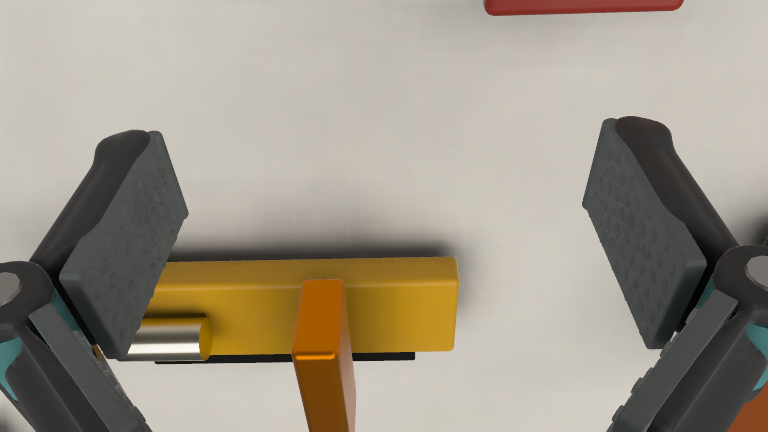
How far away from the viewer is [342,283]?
243mm

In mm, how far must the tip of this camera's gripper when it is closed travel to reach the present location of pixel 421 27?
96

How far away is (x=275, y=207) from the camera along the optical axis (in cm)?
27.0

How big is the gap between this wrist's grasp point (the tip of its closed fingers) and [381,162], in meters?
0.117

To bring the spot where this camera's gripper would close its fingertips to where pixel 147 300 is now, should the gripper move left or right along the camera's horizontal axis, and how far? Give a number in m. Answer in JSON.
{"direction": "left", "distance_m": 0.049}

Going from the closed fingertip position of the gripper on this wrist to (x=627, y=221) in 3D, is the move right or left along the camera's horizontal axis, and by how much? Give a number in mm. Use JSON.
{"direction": "right", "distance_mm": 48}

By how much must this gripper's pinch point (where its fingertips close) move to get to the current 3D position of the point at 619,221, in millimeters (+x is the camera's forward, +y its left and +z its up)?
(-16, -49, -13)

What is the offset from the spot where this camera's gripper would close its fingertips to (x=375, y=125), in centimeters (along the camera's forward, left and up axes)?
(10.4, 0.3, 2.6)

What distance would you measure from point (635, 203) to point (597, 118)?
13.8 centimetres

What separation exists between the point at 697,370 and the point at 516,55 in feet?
0.533

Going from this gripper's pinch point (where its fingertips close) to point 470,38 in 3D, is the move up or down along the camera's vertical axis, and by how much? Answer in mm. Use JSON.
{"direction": "up", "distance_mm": 54}

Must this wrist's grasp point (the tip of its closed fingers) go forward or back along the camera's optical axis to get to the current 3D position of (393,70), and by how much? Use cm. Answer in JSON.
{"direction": "forward", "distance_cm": 8.8}

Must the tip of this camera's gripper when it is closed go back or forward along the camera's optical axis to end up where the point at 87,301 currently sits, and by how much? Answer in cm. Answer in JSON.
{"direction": "back", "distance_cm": 3.6}

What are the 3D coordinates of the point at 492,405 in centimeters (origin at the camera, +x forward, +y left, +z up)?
(38.4, -7.2, -12.5)

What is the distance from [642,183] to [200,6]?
0.542 feet

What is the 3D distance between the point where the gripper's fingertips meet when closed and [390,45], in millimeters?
96

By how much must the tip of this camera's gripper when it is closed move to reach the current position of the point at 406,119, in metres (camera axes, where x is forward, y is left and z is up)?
(0.102, -0.010, 0.028)

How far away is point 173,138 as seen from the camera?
0.803 ft

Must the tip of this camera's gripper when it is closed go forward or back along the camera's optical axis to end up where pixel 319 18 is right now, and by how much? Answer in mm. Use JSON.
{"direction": "forward", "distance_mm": 74}

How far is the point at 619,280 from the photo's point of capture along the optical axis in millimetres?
121
